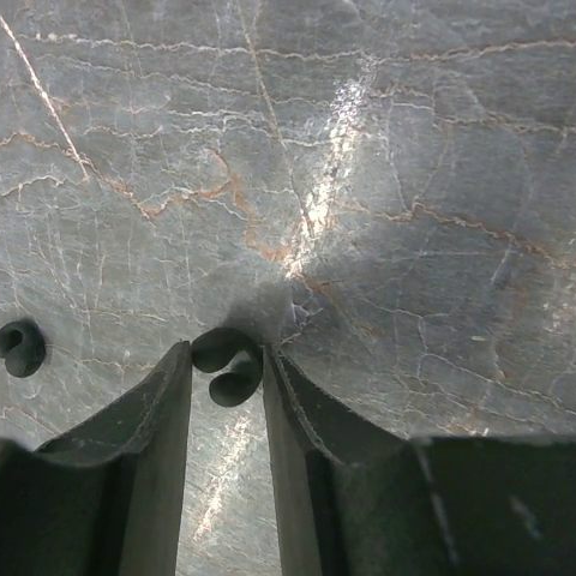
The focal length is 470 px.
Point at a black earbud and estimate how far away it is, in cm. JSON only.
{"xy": [18, 342], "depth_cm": 21.6}
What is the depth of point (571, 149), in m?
0.10
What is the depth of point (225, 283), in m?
0.16
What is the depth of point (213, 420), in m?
0.18
